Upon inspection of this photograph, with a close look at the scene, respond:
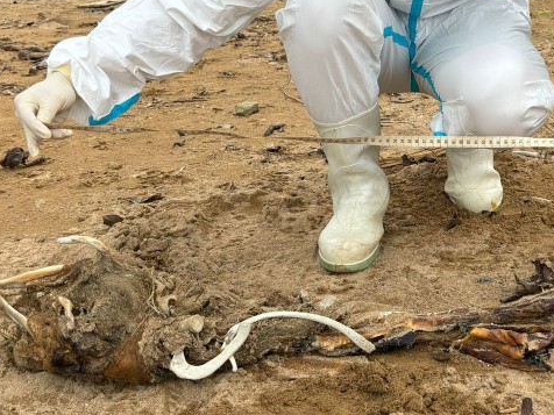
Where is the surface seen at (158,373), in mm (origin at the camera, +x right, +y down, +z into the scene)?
(-241, 344, 1919)

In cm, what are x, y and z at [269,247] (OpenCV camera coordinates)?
(-2, 11, 252)

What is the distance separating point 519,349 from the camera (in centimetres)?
181

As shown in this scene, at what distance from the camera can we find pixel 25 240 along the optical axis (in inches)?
106

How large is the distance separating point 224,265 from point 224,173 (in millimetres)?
723

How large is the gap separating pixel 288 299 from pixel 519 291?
0.56 metres

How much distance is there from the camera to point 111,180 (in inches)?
123

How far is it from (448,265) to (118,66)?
3.15ft

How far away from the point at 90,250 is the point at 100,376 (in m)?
0.65

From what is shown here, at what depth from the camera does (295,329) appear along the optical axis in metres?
1.97

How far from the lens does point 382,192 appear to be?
2430 mm

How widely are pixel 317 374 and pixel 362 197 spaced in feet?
2.14

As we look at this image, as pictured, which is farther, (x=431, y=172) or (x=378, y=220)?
(x=431, y=172)

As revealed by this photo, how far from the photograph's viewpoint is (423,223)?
2572 mm

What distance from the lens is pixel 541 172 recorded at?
279cm

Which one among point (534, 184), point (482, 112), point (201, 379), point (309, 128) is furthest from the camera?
point (309, 128)

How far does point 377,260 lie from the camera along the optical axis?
236 centimetres

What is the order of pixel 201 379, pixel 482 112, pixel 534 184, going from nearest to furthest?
1. pixel 201 379
2. pixel 482 112
3. pixel 534 184

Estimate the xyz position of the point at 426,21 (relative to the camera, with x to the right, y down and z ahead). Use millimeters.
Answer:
(413, -516, 2415)

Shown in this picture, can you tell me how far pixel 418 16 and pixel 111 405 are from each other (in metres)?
1.27

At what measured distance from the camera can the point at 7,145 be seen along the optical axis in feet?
11.9

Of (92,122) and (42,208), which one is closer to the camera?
(92,122)
